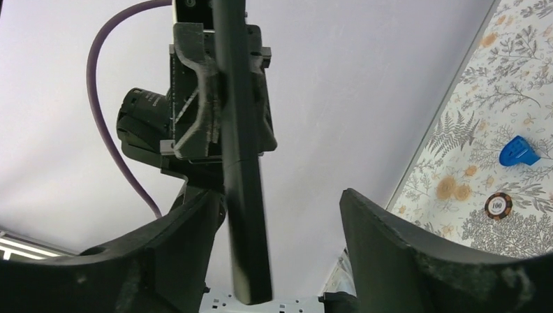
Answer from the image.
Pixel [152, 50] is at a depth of 0.65 m.
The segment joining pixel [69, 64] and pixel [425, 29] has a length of 0.79 m.
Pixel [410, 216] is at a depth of 0.60 m.
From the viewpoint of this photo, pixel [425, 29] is 0.68 m away.
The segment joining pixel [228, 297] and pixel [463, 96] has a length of 0.57 m.
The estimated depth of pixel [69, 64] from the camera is 0.65 m.
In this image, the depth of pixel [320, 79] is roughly 0.69 m.
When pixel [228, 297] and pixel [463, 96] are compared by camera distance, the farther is pixel [463, 96].
